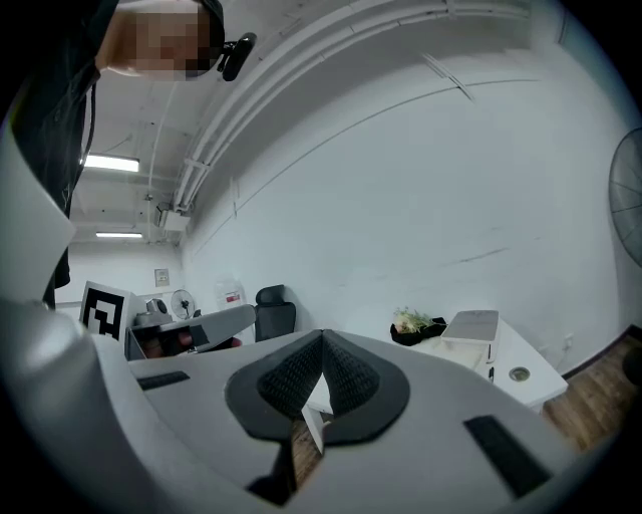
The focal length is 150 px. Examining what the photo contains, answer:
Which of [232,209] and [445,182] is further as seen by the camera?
[232,209]

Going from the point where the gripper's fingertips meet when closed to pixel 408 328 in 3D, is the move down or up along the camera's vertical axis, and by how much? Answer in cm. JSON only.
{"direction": "down", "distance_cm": 32.2}

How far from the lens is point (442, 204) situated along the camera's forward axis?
0.673m

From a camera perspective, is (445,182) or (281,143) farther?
(281,143)

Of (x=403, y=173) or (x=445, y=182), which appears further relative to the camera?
(x=403, y=173)

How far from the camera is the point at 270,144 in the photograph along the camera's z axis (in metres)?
1.444

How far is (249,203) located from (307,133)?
0.994 metres

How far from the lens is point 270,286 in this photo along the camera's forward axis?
4.677 ft

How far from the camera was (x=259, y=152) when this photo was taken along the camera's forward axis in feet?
5.090

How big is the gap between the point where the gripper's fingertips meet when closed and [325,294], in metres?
1.005

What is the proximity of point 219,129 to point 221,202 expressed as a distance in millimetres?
1171

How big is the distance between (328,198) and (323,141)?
1.735ft

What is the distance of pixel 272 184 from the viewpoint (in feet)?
4.591

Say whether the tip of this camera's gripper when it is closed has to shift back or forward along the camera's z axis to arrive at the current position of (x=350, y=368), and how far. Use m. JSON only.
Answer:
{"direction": "back", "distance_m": 0.033}

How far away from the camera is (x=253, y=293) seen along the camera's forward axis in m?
1.590

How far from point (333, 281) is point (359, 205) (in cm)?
54.4

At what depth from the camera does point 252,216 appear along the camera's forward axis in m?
1.583

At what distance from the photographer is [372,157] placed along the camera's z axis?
2.866 ft

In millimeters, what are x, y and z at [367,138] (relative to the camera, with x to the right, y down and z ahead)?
(322, -831, 881)

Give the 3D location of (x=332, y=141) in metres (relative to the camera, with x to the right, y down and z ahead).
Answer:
(0.085, -0.913, 1.029)

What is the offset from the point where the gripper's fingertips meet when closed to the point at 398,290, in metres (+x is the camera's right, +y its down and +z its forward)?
(0.452, 0.146, 0.703)

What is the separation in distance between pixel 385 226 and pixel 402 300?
0.447m

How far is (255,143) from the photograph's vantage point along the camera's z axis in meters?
1.623

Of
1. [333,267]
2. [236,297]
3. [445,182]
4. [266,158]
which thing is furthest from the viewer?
[236,297]

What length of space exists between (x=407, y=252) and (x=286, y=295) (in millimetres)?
1021

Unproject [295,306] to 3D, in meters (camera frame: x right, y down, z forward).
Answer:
(-0.206, 0.394, 1.139)

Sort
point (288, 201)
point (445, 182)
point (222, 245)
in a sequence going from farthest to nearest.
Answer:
point (222, 245) → point (288, 201) → point (445, 182)
